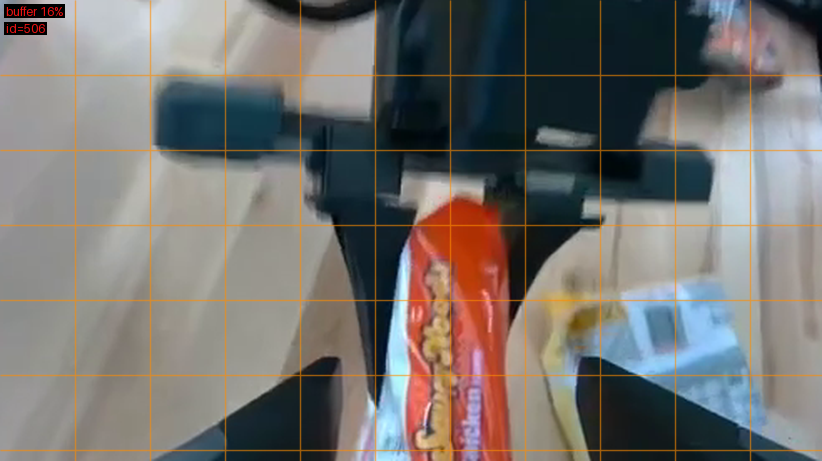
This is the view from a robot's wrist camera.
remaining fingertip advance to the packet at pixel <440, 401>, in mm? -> 24
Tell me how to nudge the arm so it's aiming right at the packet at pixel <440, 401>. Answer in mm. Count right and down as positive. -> -5, 19
